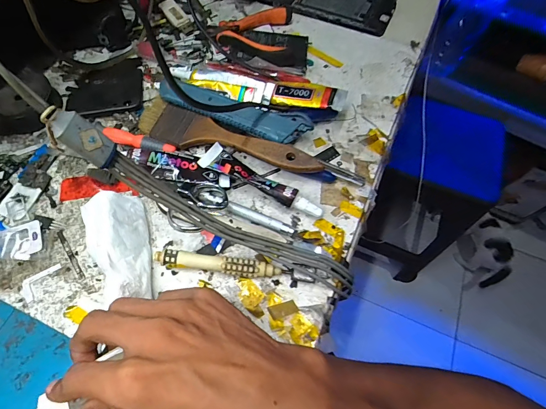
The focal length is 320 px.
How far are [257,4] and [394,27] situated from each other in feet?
0.563

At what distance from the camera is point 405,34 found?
1.311ft

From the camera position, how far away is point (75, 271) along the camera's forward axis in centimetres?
23.1

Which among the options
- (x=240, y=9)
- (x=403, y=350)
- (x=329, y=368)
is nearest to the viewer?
(x=329, y=368)

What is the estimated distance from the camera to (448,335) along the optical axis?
1.081 metres

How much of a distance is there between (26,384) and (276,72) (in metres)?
0.330

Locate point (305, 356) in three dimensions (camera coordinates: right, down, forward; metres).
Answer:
(0.018, 0.087, 0.186)

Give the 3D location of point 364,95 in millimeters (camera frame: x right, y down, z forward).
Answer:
(93, -114, 346)

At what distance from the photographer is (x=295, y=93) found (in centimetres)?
30.4

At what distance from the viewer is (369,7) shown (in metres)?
0.415

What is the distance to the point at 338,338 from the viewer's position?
3.464ft

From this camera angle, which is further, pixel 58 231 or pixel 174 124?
pixel 174 124

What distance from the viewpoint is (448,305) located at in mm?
1122

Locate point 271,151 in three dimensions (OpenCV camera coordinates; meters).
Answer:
(-0.002, -0.046, 0.276)

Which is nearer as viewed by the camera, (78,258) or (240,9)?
(78,258)

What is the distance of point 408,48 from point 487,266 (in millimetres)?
959

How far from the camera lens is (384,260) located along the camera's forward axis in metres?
1.164

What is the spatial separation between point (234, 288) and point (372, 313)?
0.974m

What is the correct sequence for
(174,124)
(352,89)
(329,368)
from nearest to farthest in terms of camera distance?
(329,368) < (174,124) < (352,89)

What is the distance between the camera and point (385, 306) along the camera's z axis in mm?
1100

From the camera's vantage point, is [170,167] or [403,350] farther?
[403,350]

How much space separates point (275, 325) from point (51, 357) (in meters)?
0.153

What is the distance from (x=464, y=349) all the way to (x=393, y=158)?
66.0 cm
